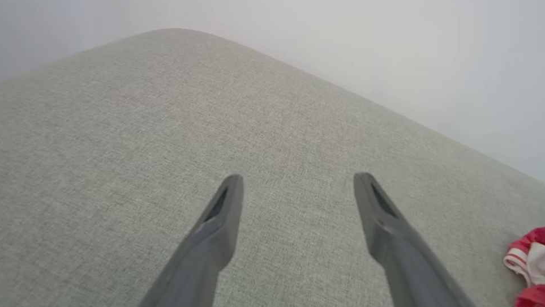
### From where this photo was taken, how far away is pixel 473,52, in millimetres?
472 millimetres.

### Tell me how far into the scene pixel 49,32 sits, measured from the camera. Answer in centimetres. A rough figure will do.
68 centimetres.

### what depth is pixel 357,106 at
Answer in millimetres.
372 millimetres.

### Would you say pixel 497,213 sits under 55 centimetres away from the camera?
Yes.

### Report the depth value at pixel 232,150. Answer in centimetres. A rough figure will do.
24 centimetres.

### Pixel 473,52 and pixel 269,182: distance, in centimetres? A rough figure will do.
50 centimetres.

